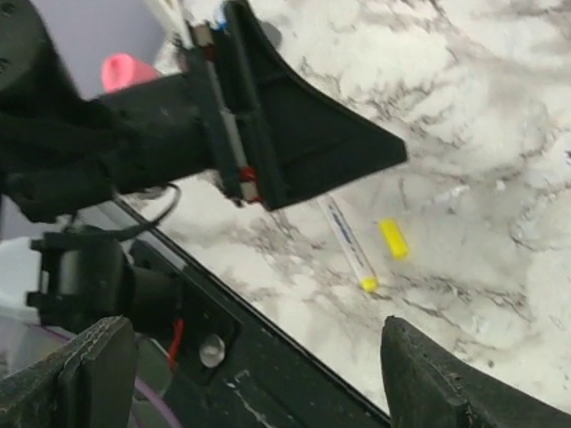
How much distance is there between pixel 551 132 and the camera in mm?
381

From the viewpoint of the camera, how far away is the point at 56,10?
2.261ft

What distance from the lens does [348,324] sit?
0.442m

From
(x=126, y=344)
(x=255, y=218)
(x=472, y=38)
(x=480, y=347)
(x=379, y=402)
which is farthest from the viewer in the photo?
(x=255, y=218)

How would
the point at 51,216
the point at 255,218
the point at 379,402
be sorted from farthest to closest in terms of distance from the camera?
the point at 255,218 → the point at 379,402 → the point at 51,216

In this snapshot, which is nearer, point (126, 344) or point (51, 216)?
point (126, 344)

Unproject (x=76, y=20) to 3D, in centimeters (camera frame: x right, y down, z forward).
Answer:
(-25.1, -23.1, 70.7)

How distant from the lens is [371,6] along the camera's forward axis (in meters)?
0.515

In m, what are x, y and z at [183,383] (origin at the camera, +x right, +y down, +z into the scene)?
(-0.097, 0.161, 0.539)

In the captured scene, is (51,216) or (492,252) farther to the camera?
(492,252)

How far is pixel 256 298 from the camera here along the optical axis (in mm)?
510

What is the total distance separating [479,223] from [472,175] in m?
0.036

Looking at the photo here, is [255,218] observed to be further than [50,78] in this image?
Yes

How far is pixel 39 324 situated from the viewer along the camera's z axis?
470 millimetres

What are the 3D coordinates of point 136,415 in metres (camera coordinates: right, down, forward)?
(-0.151, 0.204, 0.570)

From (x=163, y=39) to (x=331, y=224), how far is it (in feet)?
1.428

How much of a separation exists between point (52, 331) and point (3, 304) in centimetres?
26.7

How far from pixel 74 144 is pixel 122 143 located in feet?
0.091

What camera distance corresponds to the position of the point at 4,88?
0.221 meters

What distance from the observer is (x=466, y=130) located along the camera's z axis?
16.61 inches

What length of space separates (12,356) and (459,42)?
26.20 inches

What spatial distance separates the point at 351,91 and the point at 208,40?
0.242 m

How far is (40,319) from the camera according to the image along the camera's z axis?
0.463 m
